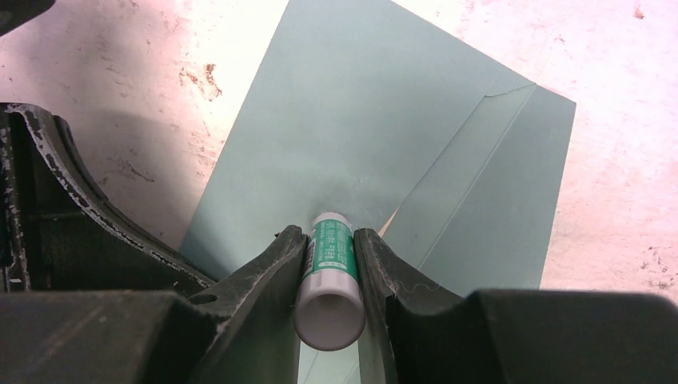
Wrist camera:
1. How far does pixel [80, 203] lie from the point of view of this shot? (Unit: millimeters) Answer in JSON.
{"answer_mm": 122}
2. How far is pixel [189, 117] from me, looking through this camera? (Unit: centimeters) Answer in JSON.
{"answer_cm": 16.2}
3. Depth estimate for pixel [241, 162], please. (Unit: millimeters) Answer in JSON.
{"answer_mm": 165}
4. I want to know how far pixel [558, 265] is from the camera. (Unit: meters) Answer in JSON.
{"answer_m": 0.167}
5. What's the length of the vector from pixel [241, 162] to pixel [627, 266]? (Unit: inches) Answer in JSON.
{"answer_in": 7.6}
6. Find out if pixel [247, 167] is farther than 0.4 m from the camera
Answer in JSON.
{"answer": false}
